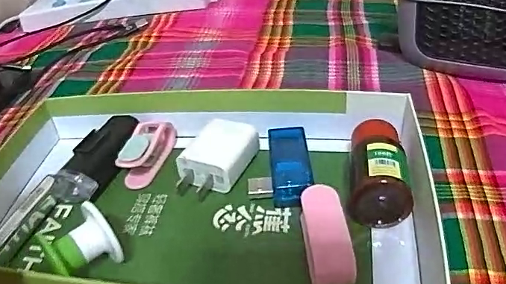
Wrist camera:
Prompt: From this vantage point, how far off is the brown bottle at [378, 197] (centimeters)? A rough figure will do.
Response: I'd estimate 20 cm.

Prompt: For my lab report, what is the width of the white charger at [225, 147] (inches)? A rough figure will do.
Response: I'd put it at 2 in.

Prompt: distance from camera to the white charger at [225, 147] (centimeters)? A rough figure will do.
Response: Estimated at 25 cm.

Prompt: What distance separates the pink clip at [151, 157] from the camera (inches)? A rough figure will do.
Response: The camera is 10 in from the pink clip at [151, 157].

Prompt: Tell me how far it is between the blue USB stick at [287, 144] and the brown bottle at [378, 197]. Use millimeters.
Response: Somewhere around 66 mm.

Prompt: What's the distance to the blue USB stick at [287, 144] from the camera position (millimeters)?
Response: The blue USB stick at [287, 144] sits about 250 mm away.

